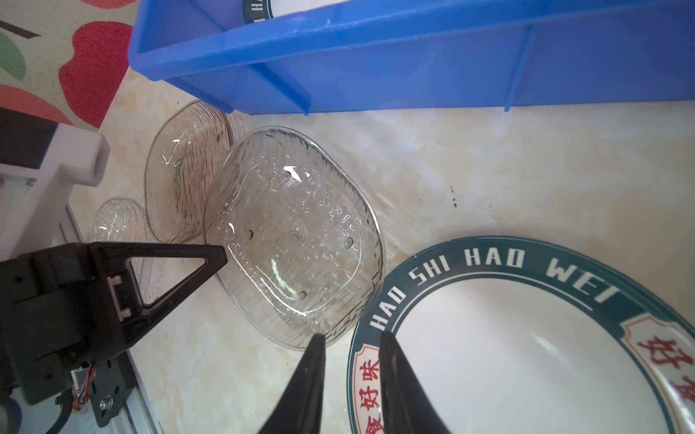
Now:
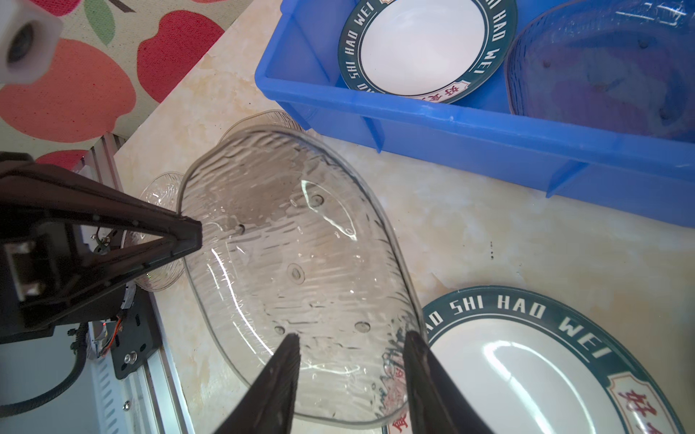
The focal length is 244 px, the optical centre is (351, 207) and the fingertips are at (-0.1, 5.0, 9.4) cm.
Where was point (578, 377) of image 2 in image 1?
[582, 331]
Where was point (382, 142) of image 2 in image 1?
[308, 101]
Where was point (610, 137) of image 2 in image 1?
out of view
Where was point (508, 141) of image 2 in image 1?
[406, 29]
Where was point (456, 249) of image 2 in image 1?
[412, 205]
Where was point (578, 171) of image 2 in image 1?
[524, 51]
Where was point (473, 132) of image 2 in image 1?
[362, 33]
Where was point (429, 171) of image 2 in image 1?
[369, 121]
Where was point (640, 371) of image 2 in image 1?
[662, 309]
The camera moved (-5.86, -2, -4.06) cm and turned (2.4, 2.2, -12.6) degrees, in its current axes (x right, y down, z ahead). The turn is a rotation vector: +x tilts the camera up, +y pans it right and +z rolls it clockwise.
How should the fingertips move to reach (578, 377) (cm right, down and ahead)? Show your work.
Same point in image 1: (582, 331)
Lens distortion: small
With the camera's turn undone = (582, 331) rotated by (-2.4, -2.2, 12.6) degrees = (538, 386)
Parallax in x = 538 - 578 = -40 px
Pixels from centre = 538 - 351 = 187 px
Depth = (focal length × move right - pixels from centre × move ahead) / parallax = (244 × (-5.86) - 187 × (-4.06)) / (-40) = (-1429.84 - (-759.22)) / (-40) = -670.62 / (-40) = 16.8 cm
Right of the camera ≈ 15.7 cm
Down from the camera ≈ 11.0 cm
Offset = (right, down, depth) - fingertips = (15.7, 11.0, 16.8) - (-0.1, 5.0, 9.4) = (15.8, 6.0, 7.4) cm
Would the fingertips close on that exact spot? no
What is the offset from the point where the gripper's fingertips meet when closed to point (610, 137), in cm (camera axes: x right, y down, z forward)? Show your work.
Same point in image 1: out of view, so can't triangulate
Depth ≈ 11.9 cm
Right of the camera ≈ 12.7 cm
Down from the camera ≈ -3.2 cm
Offset = (right, down, depth) - fingertips = (12.7, -3.2, 11.9) - (-0.1, 5.0, 9.4) = (12.8, -8.2, 2.5) cm
Would the fingertips close on that exact spot? no
